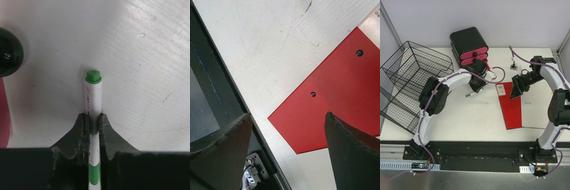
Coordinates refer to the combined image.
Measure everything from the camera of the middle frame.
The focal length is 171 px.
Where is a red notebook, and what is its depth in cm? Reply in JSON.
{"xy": [378, 87], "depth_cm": 20.1}
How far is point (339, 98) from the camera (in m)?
0.233
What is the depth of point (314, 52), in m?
0.257
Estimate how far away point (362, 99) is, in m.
0.217
